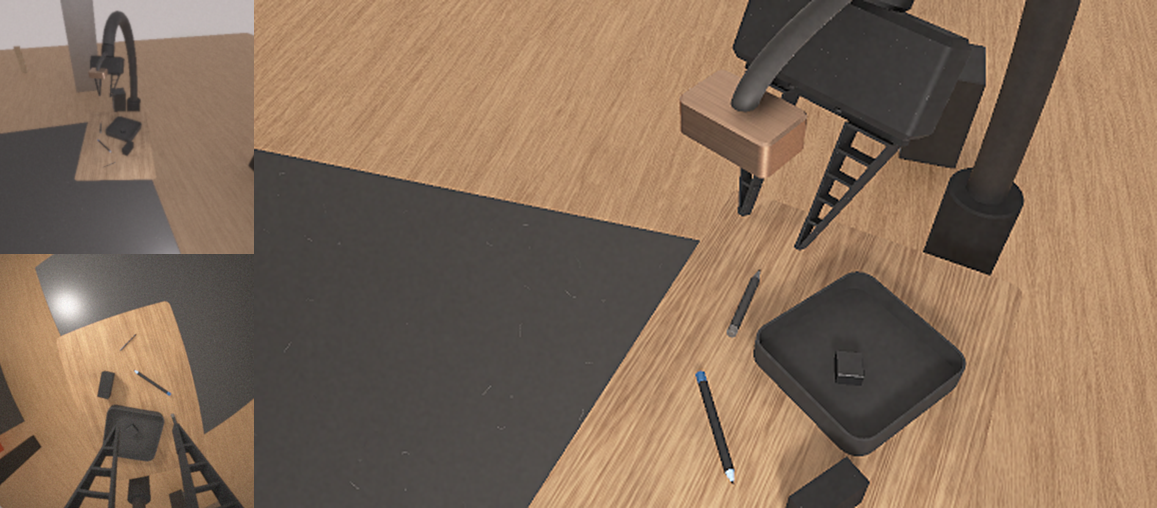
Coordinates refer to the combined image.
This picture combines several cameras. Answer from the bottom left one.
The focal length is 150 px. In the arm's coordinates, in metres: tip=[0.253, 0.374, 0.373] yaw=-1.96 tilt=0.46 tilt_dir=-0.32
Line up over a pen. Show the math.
Pen: pixel (152, 383)
Where the gripper would land: (141, 378)
Gap right in the image ≈ 0.029 m
Gap up in the image ≈ -0.011 m
Image right, in the arm's axes = (cos(yaw), sin(yaw)) = (cos(-1.96), sin(-1.96)) = (-0.379, -0.925)
Image up, in the arm's axes = (-sin(yaw), cos(yaw)) = (0.925, -0.379)
Move = gap right × image right + gap up × image up = 0.029 × (-0.379, -0.925) + (-0.011) × (0.925, -0.379) = (-0.021, -0.023) m
Goal = tip + move = (0.253, 0.374) + (-0.021, -0.023) = (0.232, 0.351) m
Distance to move = √((-0.021)² + (-0.023)²) = 0.031 m
Lined up already (within 0.02 m)? 0.031 ≥ 0.02, so no
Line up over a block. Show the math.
Block: pixel (106, 384)
Where the gripper would land: (141, 378)
Gap right in the image ≈ -0.087 m
Gap up in the image ≈ -0.010 m
Image right, in the arm's axes = (cos(yaw), sin(yaw)) = (cos(-1.96), sin(-1.96)) = (-0.379, -0.925)
Image up, in the arm's axes = (-sin(yaw), cos(yaw)) = (0.925, -0.379)
Move = gap right × image right + gap up × image up = -0.087 × (-0.379, -0.925) + (-0.010) × (0.925, -0.379) = (0.024, 0.084) m
Goal = tip + move = (0.253, 0.374) + (0.024, 0.084) = (0.277, 0.458) m
Distance to move = √(0.024² + 0.084²) = 0.087 m
Lined up already (within 0.02 m)? 0.087 ≥ 0.02, so no
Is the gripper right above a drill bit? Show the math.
Drill bit: pixel (127, 342)
Where the gripper would land: (141, 378)
Gap right in the image ≈ -0.035 m
Gap up in the image ≈ 0.096 m
Image right, in the arm's axes = (cos(yaw), sin(yaw)) = (cos(-1.96), sin(-1.96)) = (-0.379, -0.925)
Image up, in the arm's axes = (-sin(yaw), cos(yaw)) = (0.925, -0.379)
Move = gap right × image right + gap up × image up = -0.035 × (-0.379, -0.925) + 0.096 × (0.925, -0.379) = (0.102, -0.004) m
Goal = tip + move = (0.253, 0.374) + (0.102, -0.004) = (0.355, 0.370) m
Distance to move = √(0.102² + (-0.004)²) = 0.102 m
Lined up (within 0.02 m)? 0.102 ≥ 0.02, so no
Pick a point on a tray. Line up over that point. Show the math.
Tray: pixel (141, 440)
Where the gripper would land: (141, 378)
Gap right in the image ≈ 0.002 m
Gap up in the image ≈ -0.184 m
Image right, in the arm's axes = (cos(yaw), sin(yaw)) = (cos(-1.96), sin(-1.96)) = (-0.379, -0.925)
Image up, in the arm's axes = (-sin(yaw), cos(yaw)) = (0.925, -0.379)
Move = gap right × image right + gap up × image up = 0.002 × (-0.379, -0.925) + (-0.184) × (0.925, -0.379) = (-0.171, 0.068) m
Goal = tip + move = (0.253, 0.374) + (-0.171, 0.068) = (0.082, 0.442) m
Distance to move = √((-0.171)² + 0.068²) = 0.184 m
Lined up already (within 0.02 m)? 0.184 ≥ 0.02, so no
